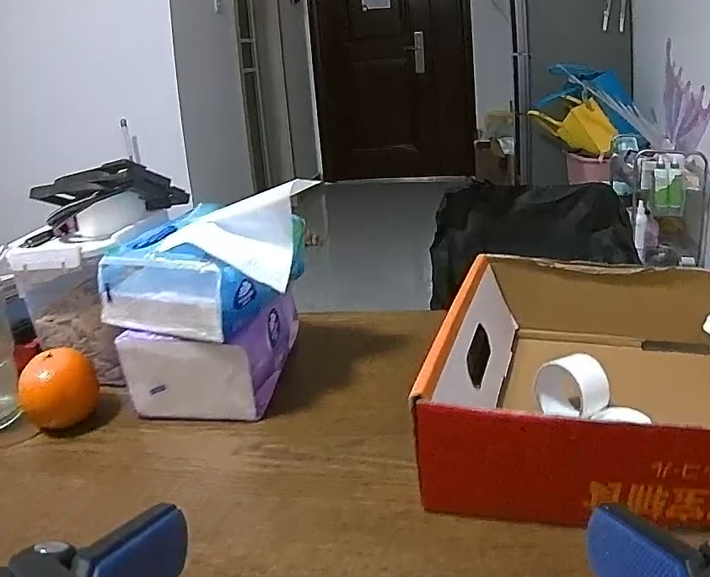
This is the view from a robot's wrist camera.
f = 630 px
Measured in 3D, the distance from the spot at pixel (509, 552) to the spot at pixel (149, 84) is 2.7 m.
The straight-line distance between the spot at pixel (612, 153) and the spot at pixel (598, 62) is 0.8 m.
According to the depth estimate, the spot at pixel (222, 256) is 0.4 m from the camera.
